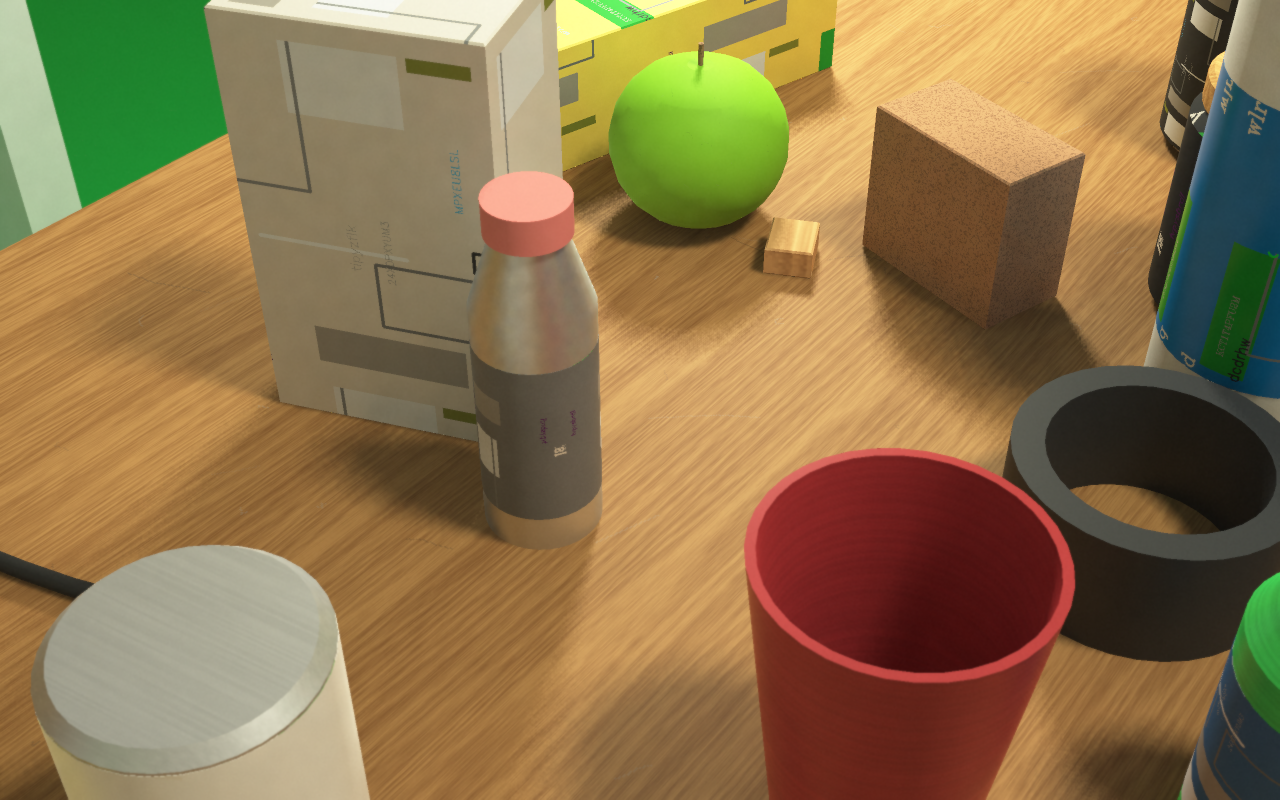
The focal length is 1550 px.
If you measured from the camera, how much farther would the cup at (899,603) be than the surface at (170,734)?
a: 46 millimetres
b: 100 millimetres
b
What is the distance between the camera and the surface at (1191,556)?
a: 489 millimetres
b: 730 millimetres
a
Is the surface at (42,152) more than 900 millimetres from where the picture was taken?
a: No
b: Yes
b
what depth is the bottle at (535,366) at
a: 506 millimetres
b: 308 millimetres
a
Quick check: how far is the surface at (42,152) from the cup at (899,603)?
a: 1508 millimetres
b: 1013 millimetres
a
